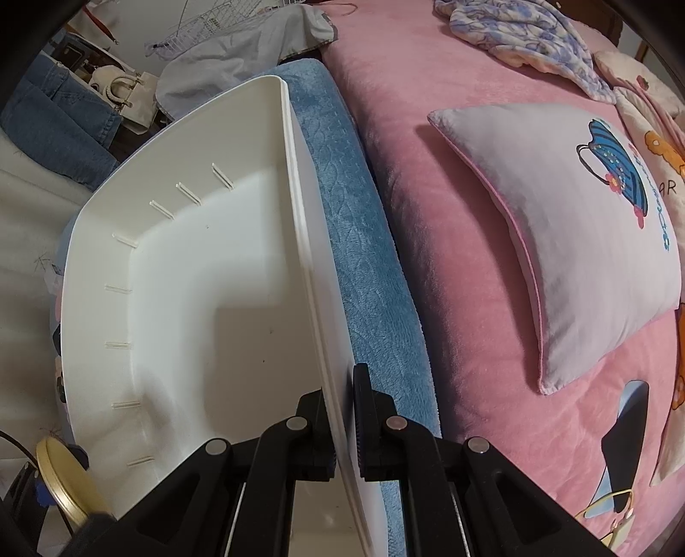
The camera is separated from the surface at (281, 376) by 16.8 centimeters.
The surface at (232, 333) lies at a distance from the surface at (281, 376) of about 5.0 centimeters.
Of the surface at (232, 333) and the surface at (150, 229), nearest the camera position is the surface at (232, 333).
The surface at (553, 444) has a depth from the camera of 23.5 centimeters.
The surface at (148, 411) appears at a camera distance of 18.9 centimeters.
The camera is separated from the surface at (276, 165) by 19.2 centimeters.
